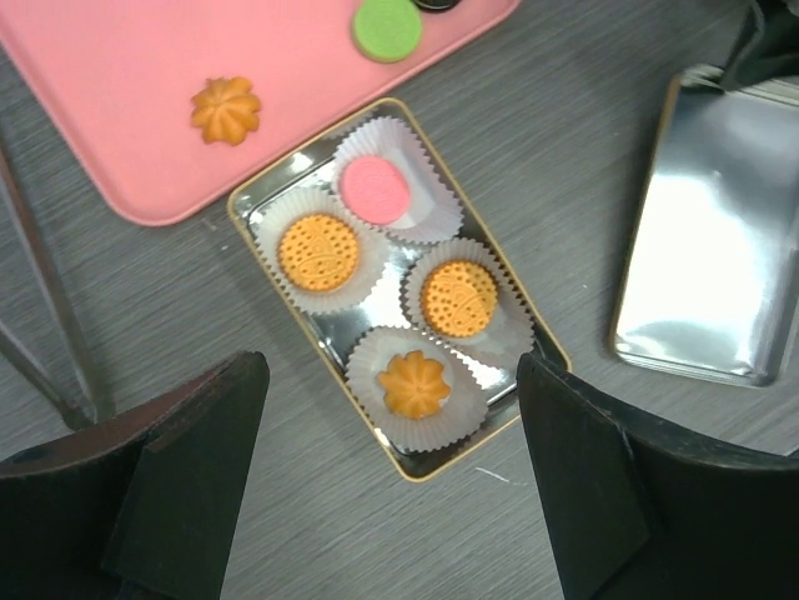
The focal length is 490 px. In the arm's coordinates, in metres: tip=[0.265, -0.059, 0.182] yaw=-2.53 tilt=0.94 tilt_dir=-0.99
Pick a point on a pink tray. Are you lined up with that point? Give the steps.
Pink tray: pixel (115, 69)
Where the gripper would land if it went straight down: (380, 347)
Offset right in the picture ≈ -0.167 m
Offset up in the picture ≈ 0.175 m
Picture right, in the arm's axes = (cos(yaw), sin(yaw)) = (cos(-2.53), sin(-2.53)) = (-0.819, -0.574)
Picture up, in the arm's axes = (-sin(yaw), cos(yaw)) = (0.574, -0.819)
Move = offset right × picture right + offset up × picture up = -0.167 × (-0.819, -0.574) + 0.175 × (0.574, -0.819) = (0.237, -0.047) m
Target = tip + move = (0.265, -0.059) + (0.237, -0.047) = (0.502, -0.106) m
Length of the move = √(0.237² + (-0.047)²) = 0.242 m
Lined up (within 0.02 m)? 0.242 ≥ 0.02, so no
